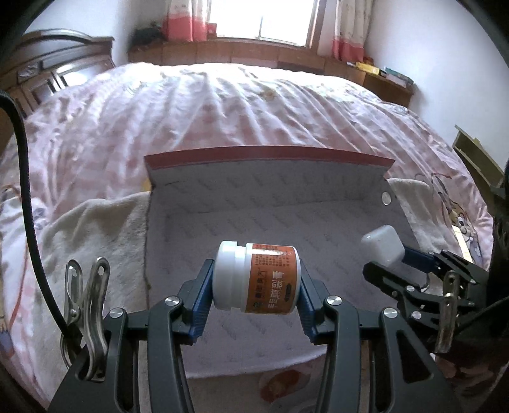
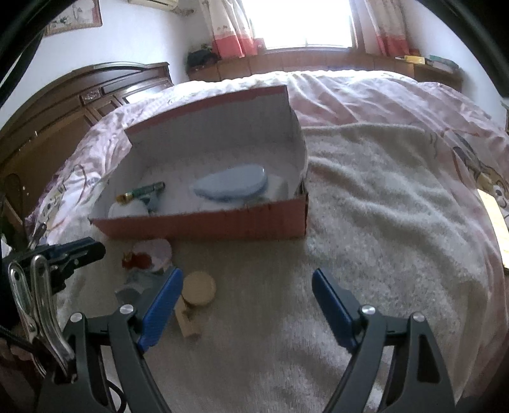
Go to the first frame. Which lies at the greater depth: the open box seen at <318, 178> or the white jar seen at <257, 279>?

the open box

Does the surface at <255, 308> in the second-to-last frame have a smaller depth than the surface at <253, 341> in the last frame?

yes

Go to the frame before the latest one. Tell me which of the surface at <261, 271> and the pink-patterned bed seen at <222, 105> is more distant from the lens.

the pink-patterned bed seen at <222, 105>

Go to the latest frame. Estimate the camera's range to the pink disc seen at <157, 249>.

202 millimetres

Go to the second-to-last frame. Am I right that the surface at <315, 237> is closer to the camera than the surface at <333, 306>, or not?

no

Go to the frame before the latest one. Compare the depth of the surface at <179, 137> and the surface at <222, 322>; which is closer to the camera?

the surface at <222, 322>

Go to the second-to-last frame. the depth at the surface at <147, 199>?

217 millimetres

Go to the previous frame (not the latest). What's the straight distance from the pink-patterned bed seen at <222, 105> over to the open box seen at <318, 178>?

262 millimetres

